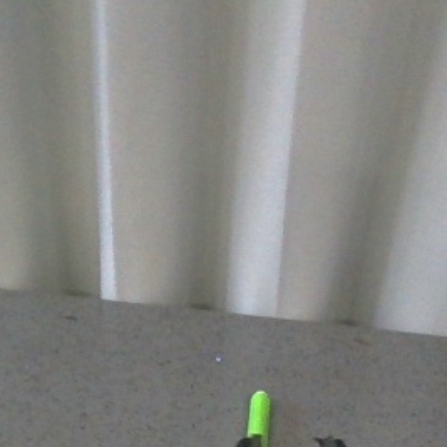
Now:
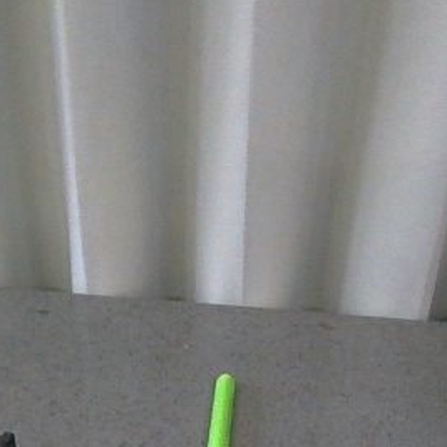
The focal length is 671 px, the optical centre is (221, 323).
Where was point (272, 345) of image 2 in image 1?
[306, 360]
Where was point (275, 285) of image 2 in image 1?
[310, 297]
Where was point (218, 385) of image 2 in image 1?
[253, 403]
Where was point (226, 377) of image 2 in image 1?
[262, 394]
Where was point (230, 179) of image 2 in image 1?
[269, 188]
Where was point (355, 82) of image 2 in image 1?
[403, 91]
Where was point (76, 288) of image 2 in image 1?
[105, 294]
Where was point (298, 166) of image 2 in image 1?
[340, 176]
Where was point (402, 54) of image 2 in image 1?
out of view
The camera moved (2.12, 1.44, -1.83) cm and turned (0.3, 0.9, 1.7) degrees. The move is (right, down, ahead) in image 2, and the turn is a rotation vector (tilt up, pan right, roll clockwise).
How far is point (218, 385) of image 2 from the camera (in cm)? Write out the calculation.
In image 1: (253, 403)
Lens distortion: small
Without the rotation = (253, 403) rotated by (-0.3, -0.9, -1.7) degrees = (245, 406)
Shift in x = 245 − 218 = 27 px
Pixels from centre = 245 − 221 = 24 px
Depth = (focal length × move right − pixels from centre × move ahead) / shift = (671 × 2.12 − 24 × (-1.83)) / 27 = (1422.52 − (-43.92)) / 27 = 1466.44 / 27 = 54.3 cm
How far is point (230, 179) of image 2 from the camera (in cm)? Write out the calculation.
In image 1: (269, 188)
Lens distortion: small
Without the rotation = (269, 188) rotated by (-0.3, -0.9, -1.7) degrees = (254, 191)
Shift in x = 254 − 230 = 24 px
Pixels from centre = 254 − 221 = 33 px
Depth = (focal length × move right − pixels from centre × move ahead) / shift = (671 × 2.12 − 33 × (-1.83)) / 24 = (1422.52 − (-60.39)) / 24 = 1482.91 / 24 = 61.8 cm
